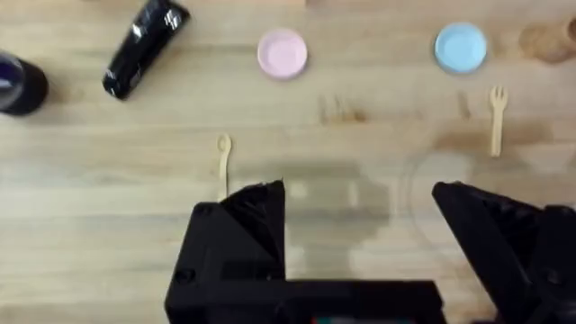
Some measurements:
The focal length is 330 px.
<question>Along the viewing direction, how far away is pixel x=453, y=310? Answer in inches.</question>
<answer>19.9 inches.</answer>
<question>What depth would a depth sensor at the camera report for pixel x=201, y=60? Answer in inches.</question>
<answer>21.1 inches.</answer>
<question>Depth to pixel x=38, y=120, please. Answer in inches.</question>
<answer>21.0 inches.</answer>
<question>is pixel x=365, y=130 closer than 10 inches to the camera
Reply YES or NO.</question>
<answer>NO.</answer>
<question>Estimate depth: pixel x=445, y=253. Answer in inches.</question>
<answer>20.1 inches.</answer>
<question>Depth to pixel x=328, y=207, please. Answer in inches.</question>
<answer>20.3 inches.</answer>
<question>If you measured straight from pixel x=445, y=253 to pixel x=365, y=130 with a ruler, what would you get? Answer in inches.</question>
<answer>9.0 inches.</answer>
